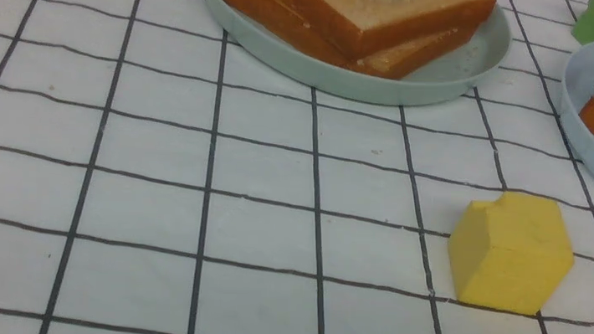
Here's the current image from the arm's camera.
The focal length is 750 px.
Could a parallel gripper set to 3.6 cm close around the yellow cube? (Y/N) N.
Can you tell how far the yellow cube is from the camera? About 28.4 cm.
